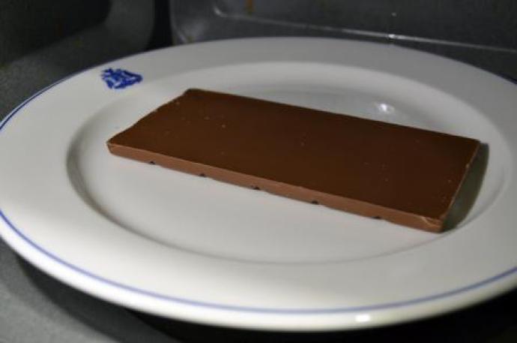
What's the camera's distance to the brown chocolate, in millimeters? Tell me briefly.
The brown chocolate sits 377 mm from the camera.

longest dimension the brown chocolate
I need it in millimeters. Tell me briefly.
Lengthwise, the brown chocolate comes in at around 148 mm.

